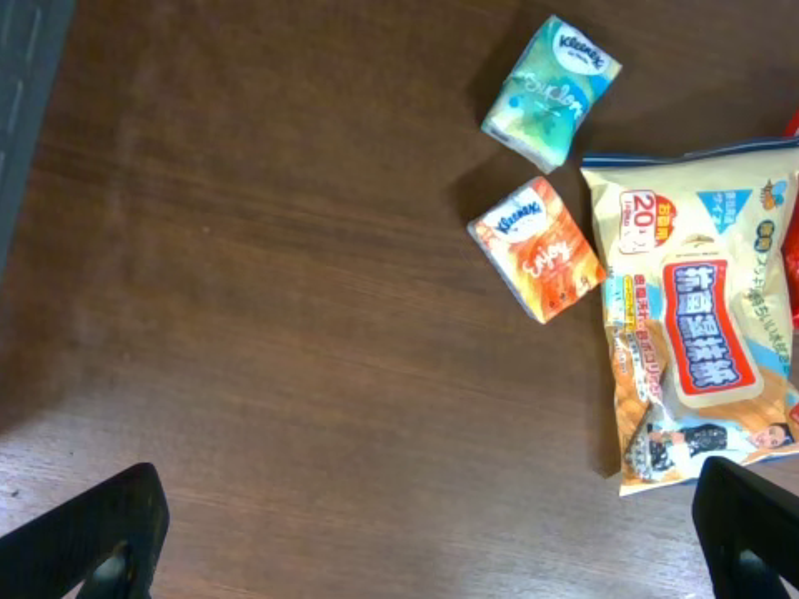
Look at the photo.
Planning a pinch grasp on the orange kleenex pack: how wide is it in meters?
0.053 m.

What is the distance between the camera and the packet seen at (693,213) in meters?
0.325 m.

